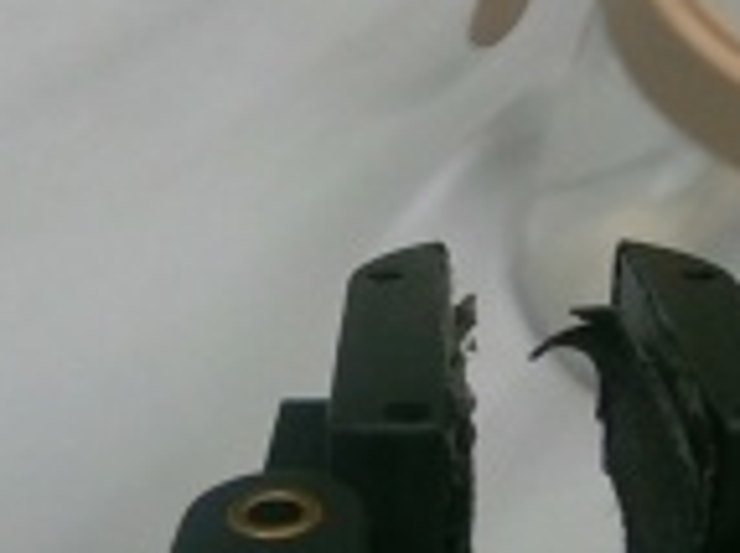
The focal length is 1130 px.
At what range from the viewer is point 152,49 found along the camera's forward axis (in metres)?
0.286

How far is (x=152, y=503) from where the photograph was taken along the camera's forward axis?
0.706 ft

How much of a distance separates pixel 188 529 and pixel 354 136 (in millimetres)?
208

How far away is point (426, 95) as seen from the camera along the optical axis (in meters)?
0.288

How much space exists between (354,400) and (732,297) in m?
0.037

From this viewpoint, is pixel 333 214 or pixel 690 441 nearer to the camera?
pixel 690 441

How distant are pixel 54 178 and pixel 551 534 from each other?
0.135 meters

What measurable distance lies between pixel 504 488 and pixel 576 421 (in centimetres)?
2.3

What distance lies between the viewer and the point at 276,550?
7.2cm

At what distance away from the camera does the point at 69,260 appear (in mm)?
246

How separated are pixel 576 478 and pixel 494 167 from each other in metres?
0.084

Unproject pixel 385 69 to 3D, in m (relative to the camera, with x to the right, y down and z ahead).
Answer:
(0.005, -0.052, 0.292)

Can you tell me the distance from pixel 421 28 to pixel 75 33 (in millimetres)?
88

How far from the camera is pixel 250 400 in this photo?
0.231 m

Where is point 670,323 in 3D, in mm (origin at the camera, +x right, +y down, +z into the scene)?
(26, 4, 95)

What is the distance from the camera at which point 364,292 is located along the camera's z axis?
0.357 feet

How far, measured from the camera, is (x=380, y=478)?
8.2 centimetres

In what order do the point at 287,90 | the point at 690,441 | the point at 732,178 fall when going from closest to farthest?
1. the point at 690,441
2. the point at 732,178
3. the point at 287,90

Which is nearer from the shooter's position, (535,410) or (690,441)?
(690,441)

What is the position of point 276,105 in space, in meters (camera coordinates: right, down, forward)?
(-0.022, -0.041, 0.280)

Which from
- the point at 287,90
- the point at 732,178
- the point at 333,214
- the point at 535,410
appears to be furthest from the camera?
the point at 287,90

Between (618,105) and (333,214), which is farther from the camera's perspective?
(333,214)

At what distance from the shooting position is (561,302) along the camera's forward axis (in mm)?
243
